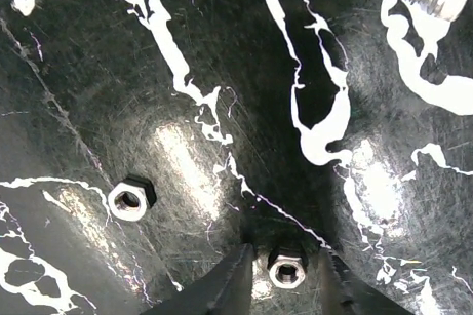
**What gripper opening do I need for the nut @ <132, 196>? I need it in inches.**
0.7

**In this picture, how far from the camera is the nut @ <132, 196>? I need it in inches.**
5.6

